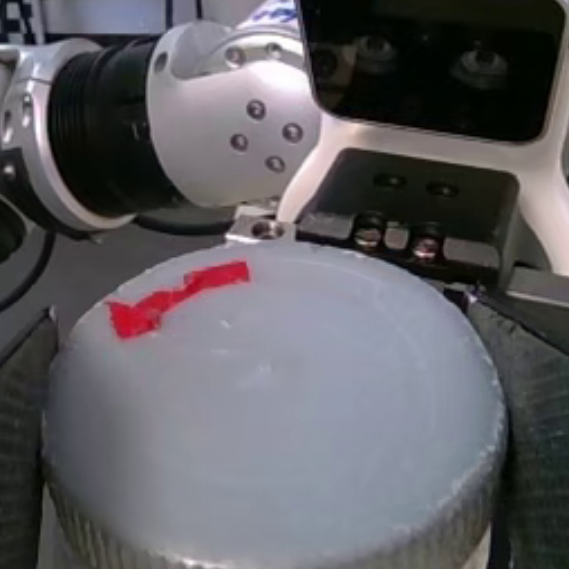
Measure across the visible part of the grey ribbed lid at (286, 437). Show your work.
True size ~ 4.5 cm
Opposite edges: (45, 437), (505, 437)
Size in pixels = 505 - 45 = 460 px
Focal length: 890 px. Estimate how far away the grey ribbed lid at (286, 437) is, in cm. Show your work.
Distance = focal length * true size / size in pixels = 890 * 4.5 / 460 = 8.7 cm
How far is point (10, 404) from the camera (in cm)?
8.0
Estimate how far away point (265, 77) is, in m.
0.259
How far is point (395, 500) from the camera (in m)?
0.080
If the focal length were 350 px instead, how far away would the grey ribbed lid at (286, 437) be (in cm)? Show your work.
Distance = focal length * true size / size in pixels = 350 * 4.5 / 460 = 3.4 cm
